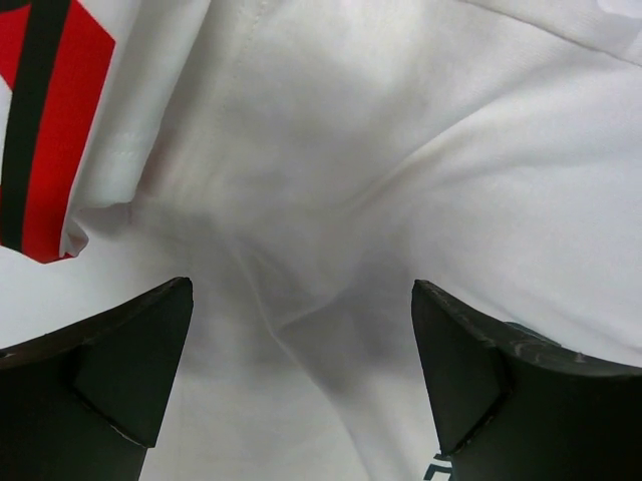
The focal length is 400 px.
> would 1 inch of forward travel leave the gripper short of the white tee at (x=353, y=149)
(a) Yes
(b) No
a
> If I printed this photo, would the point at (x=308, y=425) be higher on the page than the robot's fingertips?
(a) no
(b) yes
a
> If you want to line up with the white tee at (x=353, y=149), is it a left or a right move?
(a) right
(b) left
a
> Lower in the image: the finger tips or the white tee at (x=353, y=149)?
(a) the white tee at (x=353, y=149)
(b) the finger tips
b
